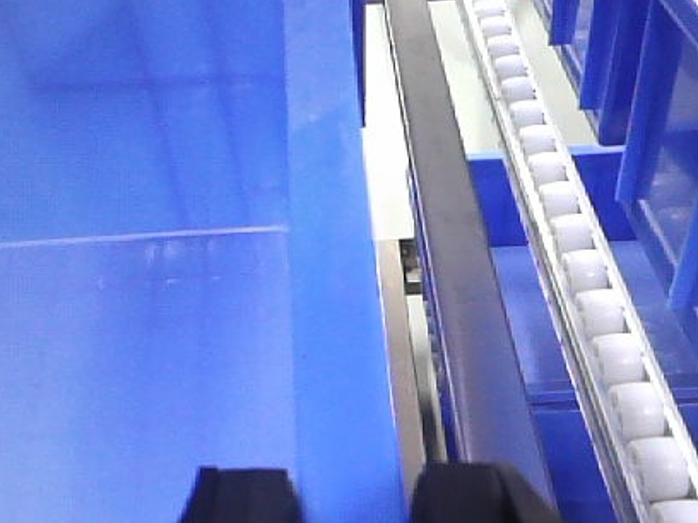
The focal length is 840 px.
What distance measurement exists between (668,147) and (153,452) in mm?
359

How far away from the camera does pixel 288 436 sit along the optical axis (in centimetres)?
33.0

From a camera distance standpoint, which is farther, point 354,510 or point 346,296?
point 346,296

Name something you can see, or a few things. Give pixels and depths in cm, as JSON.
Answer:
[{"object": "roller track", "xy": [606, 337], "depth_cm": 46.4}]

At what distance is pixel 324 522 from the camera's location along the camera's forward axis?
0.345 ft

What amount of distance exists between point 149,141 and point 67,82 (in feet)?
0.112

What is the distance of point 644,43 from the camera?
18.94 inches

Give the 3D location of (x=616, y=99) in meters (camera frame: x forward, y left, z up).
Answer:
(0.572, -0.179, 0.108)

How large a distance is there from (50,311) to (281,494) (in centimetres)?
24.1

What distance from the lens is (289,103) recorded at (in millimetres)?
199

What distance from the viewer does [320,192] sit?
5.89 inches

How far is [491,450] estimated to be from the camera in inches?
13.59

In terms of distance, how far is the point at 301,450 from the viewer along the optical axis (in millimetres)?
116

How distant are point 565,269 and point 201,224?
25.6cm

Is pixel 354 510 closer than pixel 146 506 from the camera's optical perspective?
Yes

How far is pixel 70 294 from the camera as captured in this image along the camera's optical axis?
32.4 centimetres

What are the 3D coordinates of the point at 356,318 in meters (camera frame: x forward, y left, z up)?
(0.139, -0.001, -0.010)

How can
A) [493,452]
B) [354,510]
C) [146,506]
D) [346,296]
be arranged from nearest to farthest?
[354,510] < [346,296] < [146,506] < [493,452]
